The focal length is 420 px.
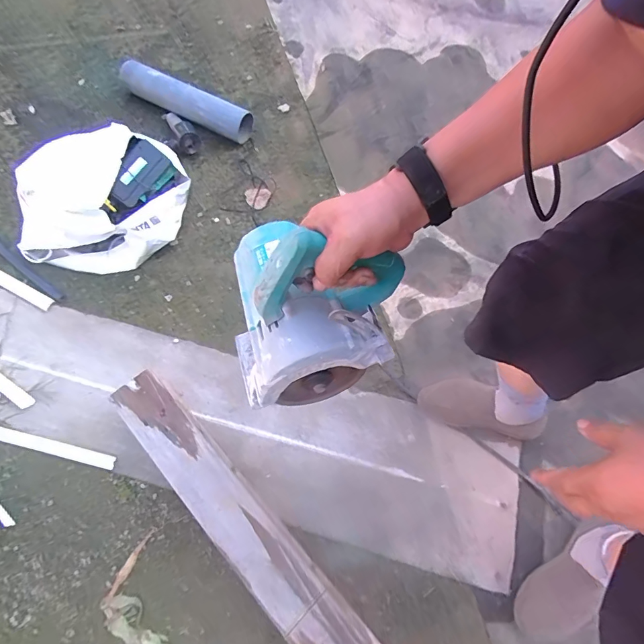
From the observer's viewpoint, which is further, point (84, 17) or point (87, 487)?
point (84, 17)

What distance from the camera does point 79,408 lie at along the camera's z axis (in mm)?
852

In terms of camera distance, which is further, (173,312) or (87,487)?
(173,312)

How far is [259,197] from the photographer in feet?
3.594

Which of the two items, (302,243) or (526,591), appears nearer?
(302,243)

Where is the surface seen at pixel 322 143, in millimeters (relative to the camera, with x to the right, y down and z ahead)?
(-1, -517, 1188)

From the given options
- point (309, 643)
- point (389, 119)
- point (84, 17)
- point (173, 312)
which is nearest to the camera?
point (309, 643)

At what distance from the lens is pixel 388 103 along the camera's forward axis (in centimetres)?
123.7

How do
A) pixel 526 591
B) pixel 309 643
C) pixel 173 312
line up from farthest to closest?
1. pixel 173 312
2. pixel 526 591
3. pixel 309 643

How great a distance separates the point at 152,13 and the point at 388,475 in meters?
1.621

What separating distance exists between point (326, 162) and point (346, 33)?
1.748ft

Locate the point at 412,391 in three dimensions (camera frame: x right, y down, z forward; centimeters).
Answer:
(19.6, 15.0, 91.4)

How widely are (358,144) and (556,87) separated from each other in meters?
0.943

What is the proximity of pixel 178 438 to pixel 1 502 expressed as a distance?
35.7cm

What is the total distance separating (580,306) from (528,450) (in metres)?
0.515

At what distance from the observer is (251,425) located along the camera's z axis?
2.869 feet

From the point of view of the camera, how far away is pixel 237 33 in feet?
4.410

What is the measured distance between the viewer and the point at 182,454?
747mm

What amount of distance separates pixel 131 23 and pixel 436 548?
1707mm

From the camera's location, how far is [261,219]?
42.68 inches

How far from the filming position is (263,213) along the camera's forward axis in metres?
1.085

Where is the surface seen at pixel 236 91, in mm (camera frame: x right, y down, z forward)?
(-262, -701, 1242)

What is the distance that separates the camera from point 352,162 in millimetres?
1163
